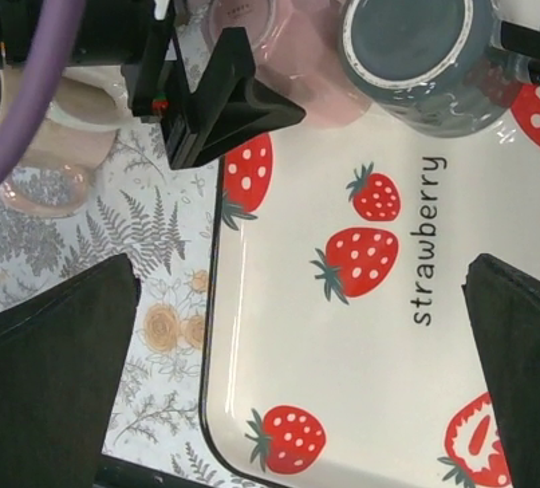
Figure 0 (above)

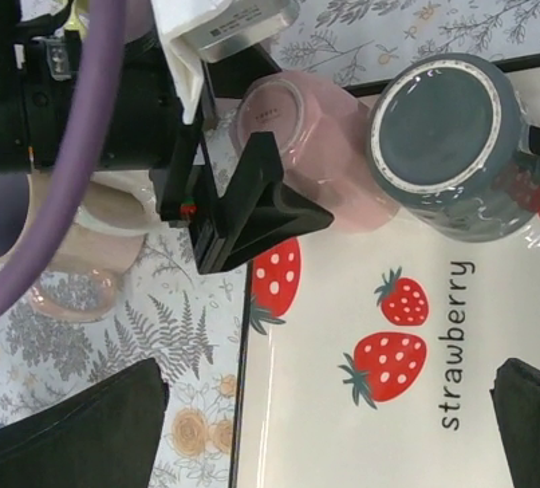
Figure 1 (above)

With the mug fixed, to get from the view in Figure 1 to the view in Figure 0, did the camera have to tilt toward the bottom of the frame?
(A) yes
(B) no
(A)
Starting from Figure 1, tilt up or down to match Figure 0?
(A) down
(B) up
(A)
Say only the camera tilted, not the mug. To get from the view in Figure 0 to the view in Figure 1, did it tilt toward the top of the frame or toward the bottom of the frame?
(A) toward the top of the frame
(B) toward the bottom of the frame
(A)
